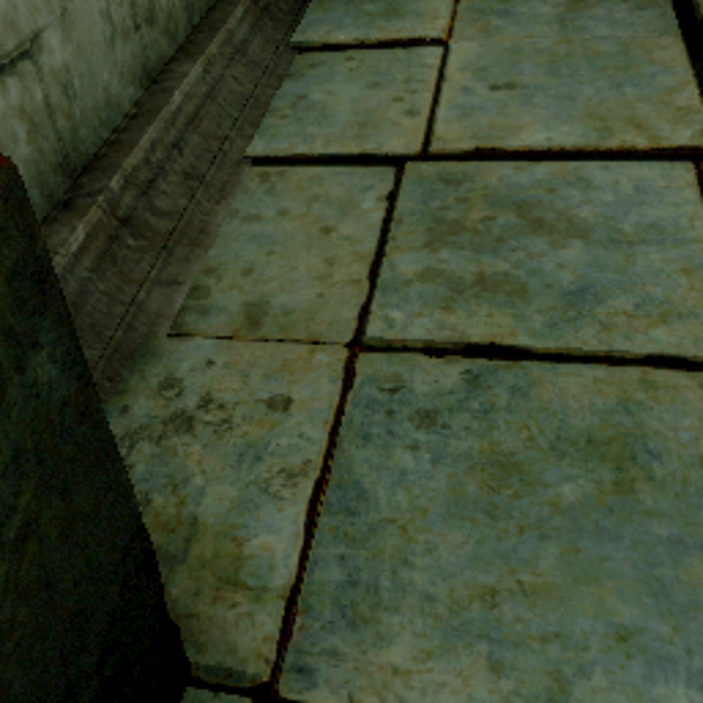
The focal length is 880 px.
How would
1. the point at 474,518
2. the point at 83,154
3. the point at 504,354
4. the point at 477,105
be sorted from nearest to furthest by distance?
the point at 474,518 < the point at 504,354 < the point at 83,154 < the point at 477,105

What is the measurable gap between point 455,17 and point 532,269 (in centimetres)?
165

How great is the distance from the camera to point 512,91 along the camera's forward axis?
2769 millimetres

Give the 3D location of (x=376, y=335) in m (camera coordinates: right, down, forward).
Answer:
(0.05, -0.05, 2.02)

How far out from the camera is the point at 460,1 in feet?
11.4

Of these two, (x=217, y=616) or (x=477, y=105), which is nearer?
(x=217, y=616)

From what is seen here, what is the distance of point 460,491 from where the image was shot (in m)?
1.71

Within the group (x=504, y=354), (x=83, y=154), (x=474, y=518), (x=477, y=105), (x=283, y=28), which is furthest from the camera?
(x=283, y=28)

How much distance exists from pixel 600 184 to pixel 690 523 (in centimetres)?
105

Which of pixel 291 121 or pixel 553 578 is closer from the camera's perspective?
pixel 553 578

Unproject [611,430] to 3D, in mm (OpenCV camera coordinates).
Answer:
(493, 137, 1789)

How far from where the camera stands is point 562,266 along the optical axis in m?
2.13

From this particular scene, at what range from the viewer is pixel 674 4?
331 cm

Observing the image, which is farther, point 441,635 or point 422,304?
point 422,304

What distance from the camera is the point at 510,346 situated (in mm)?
1958

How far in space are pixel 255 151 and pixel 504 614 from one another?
166 centimetres

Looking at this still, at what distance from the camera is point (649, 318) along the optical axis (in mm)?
1978

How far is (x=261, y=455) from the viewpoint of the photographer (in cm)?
179

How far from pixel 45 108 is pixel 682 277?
1594 millimetres

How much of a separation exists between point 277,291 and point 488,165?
2.47 feet

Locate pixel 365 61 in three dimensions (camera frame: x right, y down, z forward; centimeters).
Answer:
(5, -107, 310)

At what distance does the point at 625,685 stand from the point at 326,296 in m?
1.07

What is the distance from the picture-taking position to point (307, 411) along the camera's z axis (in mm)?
1862
